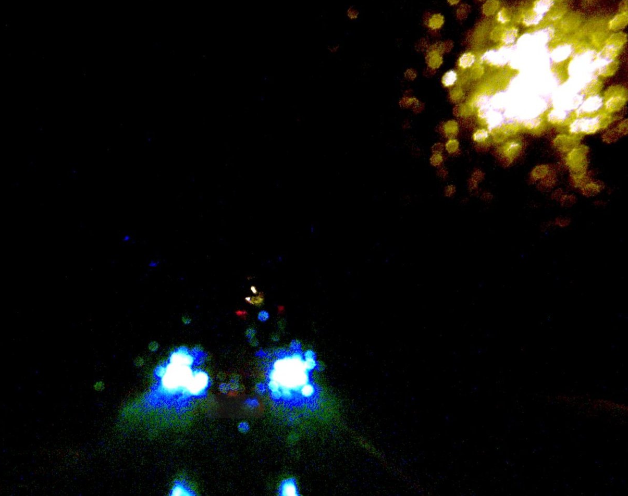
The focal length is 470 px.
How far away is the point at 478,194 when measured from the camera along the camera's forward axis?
48.7ft

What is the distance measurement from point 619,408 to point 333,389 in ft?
17.3

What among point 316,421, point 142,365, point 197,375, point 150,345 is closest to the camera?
point 197,375

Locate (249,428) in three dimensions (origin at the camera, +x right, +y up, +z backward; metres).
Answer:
(-0.75, -2.18, -5.50)

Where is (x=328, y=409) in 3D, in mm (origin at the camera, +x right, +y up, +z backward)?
(295, -2931, -8507)

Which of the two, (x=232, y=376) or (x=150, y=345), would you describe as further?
(x=150, y=345)

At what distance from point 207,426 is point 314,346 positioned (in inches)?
906

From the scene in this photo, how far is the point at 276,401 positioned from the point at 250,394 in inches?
13.9

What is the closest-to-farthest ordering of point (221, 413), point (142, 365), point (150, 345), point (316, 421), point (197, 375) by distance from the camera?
point (221, 413) → point (197, 375) → point (316, 421) → point (142, 365) → point (150, 345)

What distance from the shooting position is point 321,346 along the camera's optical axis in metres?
28.0

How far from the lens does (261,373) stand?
6.00 metres

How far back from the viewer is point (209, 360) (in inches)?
254

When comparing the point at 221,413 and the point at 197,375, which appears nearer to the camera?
the point at 221,413

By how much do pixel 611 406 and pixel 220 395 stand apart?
741 centimetres

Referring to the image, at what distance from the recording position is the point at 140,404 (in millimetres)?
8938

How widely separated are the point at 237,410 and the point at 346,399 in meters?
4.63

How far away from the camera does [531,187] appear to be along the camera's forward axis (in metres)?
13.0

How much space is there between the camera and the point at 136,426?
6.90 m

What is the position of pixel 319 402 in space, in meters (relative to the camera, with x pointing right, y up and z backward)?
(0.14, -3.06, -9.31)

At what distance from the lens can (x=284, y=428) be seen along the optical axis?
5.79 m

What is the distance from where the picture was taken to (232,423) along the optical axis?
18.0 ft

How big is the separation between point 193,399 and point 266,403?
92cm
